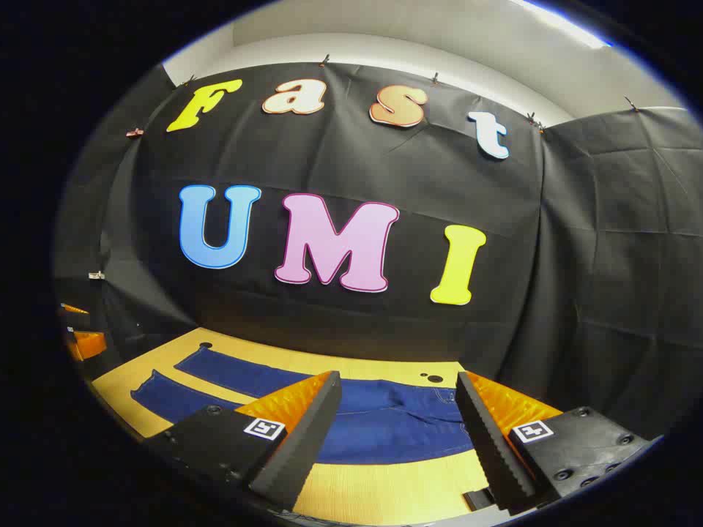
(1) From where this photo was taken, how far away is the jeans seen at (380, 421)?
Solution: ~43.0 cm
(2) 25 cm — is the point at (556, 394) closer than that to the camera? Reply YES or NO.
Solution: NO
(3) What is the direct line distance between the jeans seen at (380, 421) and the point at (403, 288)?
Solution: ~45.2 cm
(4) What distance is the point at (428, 386) from the camera at?
Solution: ~61.2 cm
(5) How far does the point at (200, 217) lie from the point of view of this shot?
Solution: ~69.5 cm
